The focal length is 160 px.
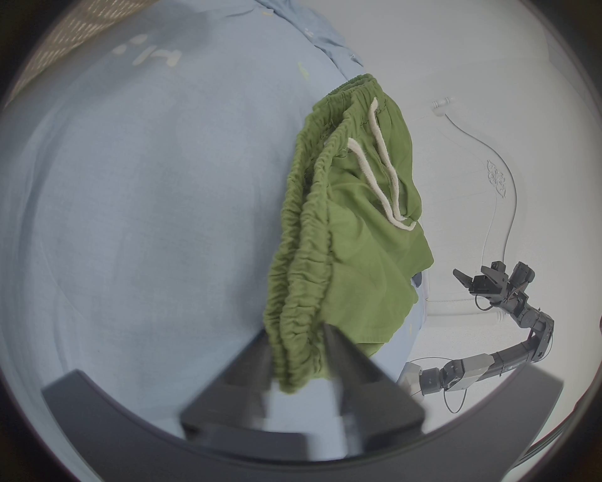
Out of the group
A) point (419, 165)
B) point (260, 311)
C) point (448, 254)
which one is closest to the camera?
point (260, 311)

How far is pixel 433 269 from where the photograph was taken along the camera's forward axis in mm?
715

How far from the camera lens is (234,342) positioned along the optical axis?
0.232ft

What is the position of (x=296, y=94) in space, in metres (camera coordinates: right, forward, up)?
(-0.005, 0.149, 0.170)

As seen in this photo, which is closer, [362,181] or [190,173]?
[190,173]

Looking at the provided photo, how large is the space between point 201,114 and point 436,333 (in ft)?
3.407

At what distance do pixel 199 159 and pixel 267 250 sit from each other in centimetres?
6.3

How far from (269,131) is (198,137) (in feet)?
0.193

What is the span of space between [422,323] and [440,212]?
59.9 cm

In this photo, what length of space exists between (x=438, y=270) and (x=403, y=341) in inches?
23.60

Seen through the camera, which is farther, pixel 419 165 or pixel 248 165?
pixel 419 165

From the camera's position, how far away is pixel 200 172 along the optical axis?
0.071 m

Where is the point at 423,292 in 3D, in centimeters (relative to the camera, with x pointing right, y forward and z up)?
(64.4, 71.2, -27.0)

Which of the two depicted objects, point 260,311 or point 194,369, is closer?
point 194,369

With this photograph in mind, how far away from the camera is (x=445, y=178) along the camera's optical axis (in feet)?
2.339

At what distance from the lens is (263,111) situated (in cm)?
10.8

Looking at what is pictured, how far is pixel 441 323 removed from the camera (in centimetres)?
60.5

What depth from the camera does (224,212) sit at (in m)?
0.079

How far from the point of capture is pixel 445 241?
68.9 cm

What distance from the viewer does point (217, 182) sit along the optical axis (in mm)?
77

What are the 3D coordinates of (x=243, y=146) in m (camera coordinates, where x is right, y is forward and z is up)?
(-0.036, 0.091, 0.060)

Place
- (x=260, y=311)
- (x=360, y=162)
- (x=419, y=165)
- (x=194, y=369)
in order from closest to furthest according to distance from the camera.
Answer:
1. (x=194, y=369)
2. (x=260, y=311)
3. (x=360, y=162)
4. (x=419, y=165)

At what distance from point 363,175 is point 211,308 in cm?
15.1
